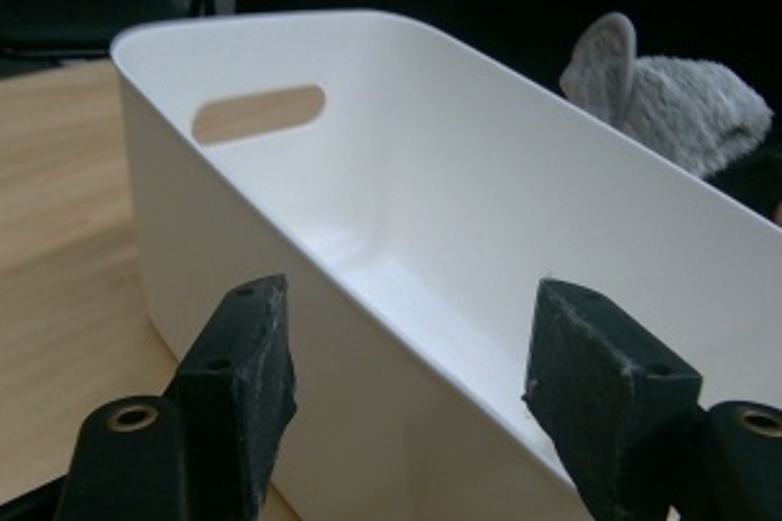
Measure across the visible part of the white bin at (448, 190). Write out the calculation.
True size ≈ 23.4 cm
Edges: (299, 511), (546, 94)
Apparent size = √((546 - 299)² + (511 - 94)²) = 485 px
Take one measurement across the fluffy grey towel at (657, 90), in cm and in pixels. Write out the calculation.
True size ≈ 11.3 cm
Edges: (579, 43), (755, 148)
Apparent size = √((755 - 579)² + (148 - 43)²) = 205 px
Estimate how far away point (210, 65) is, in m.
0.25
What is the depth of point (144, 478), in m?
0.06
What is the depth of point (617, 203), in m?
0.27
